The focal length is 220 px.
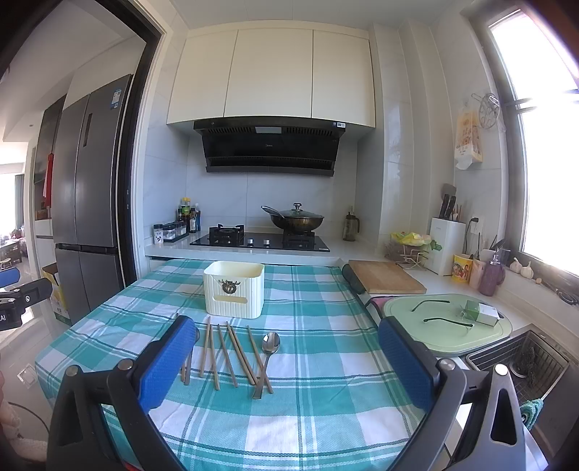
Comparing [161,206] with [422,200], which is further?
[161,206]

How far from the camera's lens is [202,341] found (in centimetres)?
46.9

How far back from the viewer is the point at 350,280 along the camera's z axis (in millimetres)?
801

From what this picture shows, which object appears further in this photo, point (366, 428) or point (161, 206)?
point (161, 206)

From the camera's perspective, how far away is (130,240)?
953 millimetres

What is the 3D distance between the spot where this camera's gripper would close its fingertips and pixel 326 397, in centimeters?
31.2

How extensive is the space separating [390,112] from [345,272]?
2.971 feet

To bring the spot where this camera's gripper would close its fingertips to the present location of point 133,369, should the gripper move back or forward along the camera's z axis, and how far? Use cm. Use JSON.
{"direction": "back", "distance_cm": 6.6}

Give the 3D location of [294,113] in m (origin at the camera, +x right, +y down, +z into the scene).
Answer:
(0.047, -0.757, 1.063)

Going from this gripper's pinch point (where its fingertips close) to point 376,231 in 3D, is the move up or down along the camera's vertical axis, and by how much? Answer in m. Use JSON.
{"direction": "up", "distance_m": 0.142}

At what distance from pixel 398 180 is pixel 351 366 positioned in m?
0.989

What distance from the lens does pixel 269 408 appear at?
0.996 ft

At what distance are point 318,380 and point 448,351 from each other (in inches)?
10.66

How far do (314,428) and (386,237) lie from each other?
1.036m

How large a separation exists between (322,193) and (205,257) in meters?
0.936

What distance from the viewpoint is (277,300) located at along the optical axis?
70.9cm

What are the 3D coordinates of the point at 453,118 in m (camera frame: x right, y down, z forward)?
(0.864, -0.682, 0.743)

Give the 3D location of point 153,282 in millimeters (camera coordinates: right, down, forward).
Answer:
(-520, 123, 755)

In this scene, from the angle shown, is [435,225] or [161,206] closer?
[435,225]

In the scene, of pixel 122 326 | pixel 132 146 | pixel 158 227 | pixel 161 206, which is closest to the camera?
pixel 122 326

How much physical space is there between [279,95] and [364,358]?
128.5cm

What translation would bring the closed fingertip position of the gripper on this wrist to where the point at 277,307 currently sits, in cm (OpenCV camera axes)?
(-2.6, 13.6, 53.4)

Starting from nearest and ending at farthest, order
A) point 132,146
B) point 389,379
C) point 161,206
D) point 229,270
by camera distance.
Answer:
point 389,379 → point 229,270 → point 132,146 → point 161,206

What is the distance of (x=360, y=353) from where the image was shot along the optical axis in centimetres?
45.1

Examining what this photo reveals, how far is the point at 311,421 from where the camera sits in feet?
0.911

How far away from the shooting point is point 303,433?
0.253 metres

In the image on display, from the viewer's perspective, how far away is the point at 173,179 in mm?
1291
